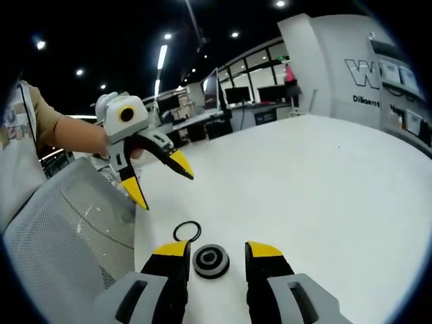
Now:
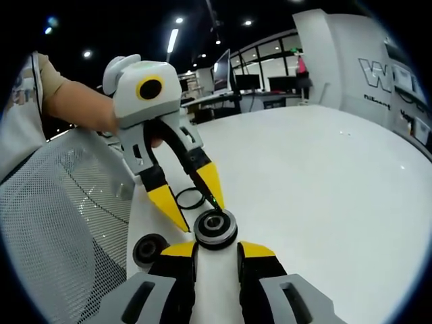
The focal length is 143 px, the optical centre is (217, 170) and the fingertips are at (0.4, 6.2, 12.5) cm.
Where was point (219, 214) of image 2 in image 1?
[213, 249]
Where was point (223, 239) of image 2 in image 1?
[217, 271]
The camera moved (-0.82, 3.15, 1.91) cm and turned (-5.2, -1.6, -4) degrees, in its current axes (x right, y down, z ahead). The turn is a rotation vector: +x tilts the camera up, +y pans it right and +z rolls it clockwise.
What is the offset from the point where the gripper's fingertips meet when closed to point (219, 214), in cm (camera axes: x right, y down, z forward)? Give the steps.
Same point in image 1: (213, 249)
Lens distortion: too large to triangulate
Depth by eye ≈ 13.5 cm
Right of the camera = (x - centre x) · depth / focal length = (219 - 217) · 13.5 / 143 = 0.2 cm
Down from the camera = (y - centre y) · depth / focal length = (214 - 170) · 13.5 / 143 = 4.2 cm
Offset = (right, down, depth) - fingertips = (0.2, 4.2, 13.5) - (0.4, 6.2, 12.5) = (-0.2, -2.0, 1.0) cm
Between the fingers? no
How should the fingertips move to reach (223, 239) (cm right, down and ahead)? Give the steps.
Same point in image 1: (217, 271)
Lens distortion: too large to triangulate
Depth by eye ≈ 11.6 cm
Right of the camera ≈ 0.4 cm
Down from the camera ≈ 6.0 cm
Offset = (right, down, depth) - fingertips = (0.4, 6.0, 11.6) - (0.4, 6.2, 12.5) = (0.0, -0.2, -0.9) cm
Between the fingers? yes
